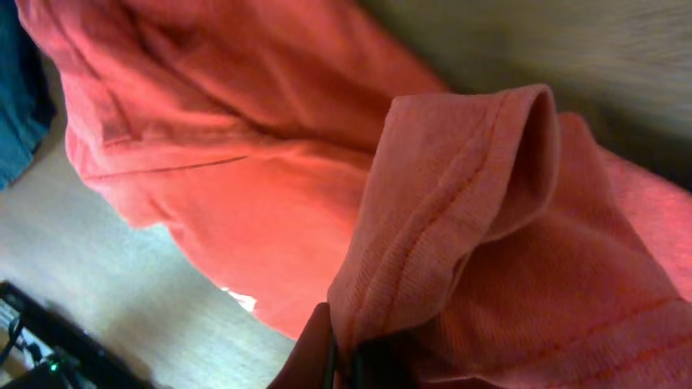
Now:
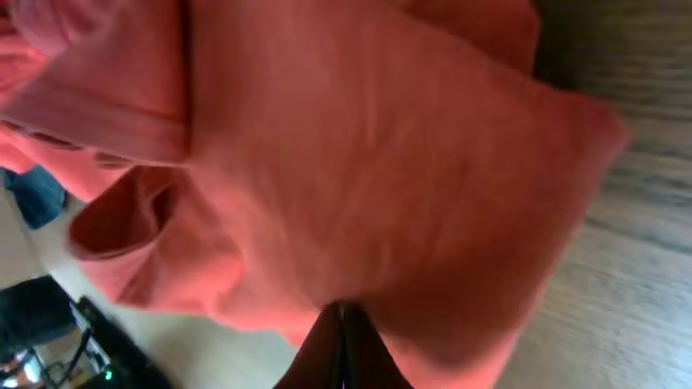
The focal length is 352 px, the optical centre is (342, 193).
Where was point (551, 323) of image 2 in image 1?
hidden
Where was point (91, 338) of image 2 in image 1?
[24, 329]
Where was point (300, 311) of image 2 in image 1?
hidden
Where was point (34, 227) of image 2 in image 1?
out of view
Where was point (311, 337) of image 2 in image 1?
on the gripper
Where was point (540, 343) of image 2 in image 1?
hidden
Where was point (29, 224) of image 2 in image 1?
out of view
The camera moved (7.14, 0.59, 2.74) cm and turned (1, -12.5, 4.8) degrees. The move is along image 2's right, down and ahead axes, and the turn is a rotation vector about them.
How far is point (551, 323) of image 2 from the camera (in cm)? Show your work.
Same point in image 1: hidden, so can't triangulate
Depth ≈ 10.6 cm
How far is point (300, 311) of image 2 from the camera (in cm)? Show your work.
Same point in image 1: hidden, so can't triangulate
Depth ≈ 12.8 cm
